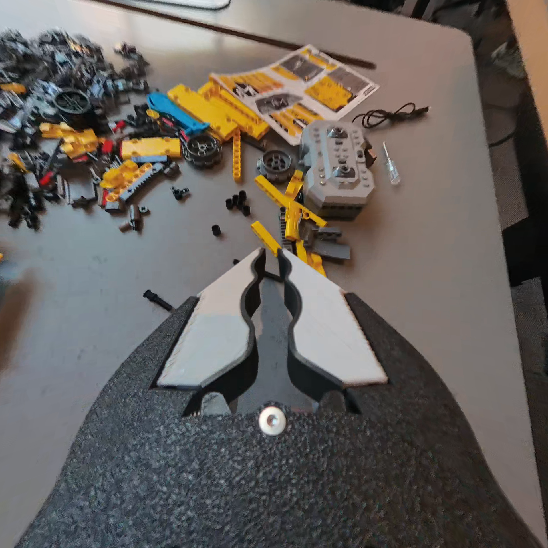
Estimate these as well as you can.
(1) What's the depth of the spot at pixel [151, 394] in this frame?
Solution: 6.0cm
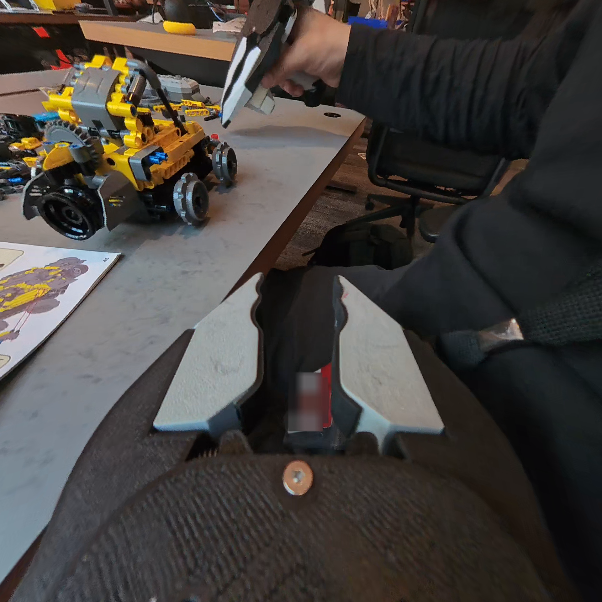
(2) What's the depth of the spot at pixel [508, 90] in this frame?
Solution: 26.6cm
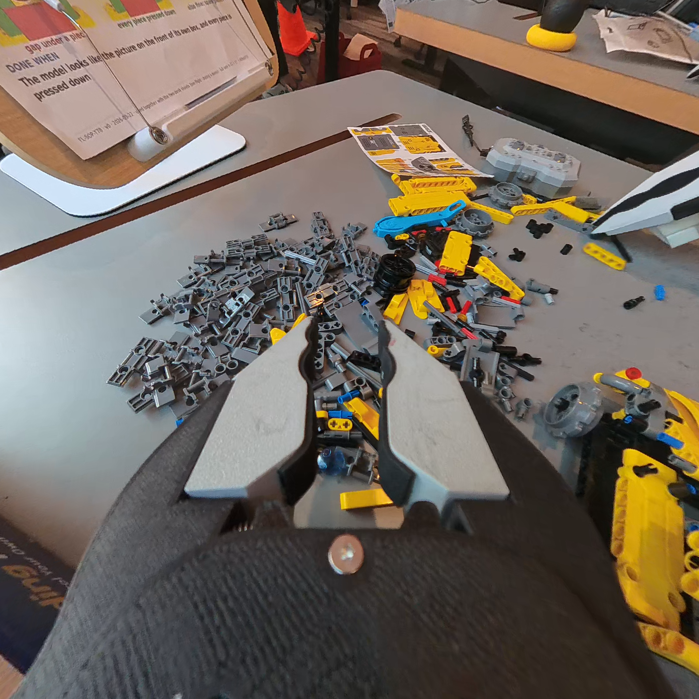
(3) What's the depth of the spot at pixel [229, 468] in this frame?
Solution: 6.8cm
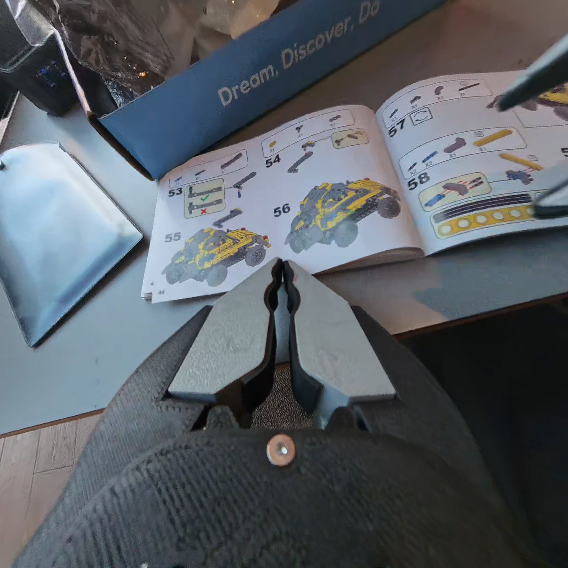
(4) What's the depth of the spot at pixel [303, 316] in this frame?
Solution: 9.0cm
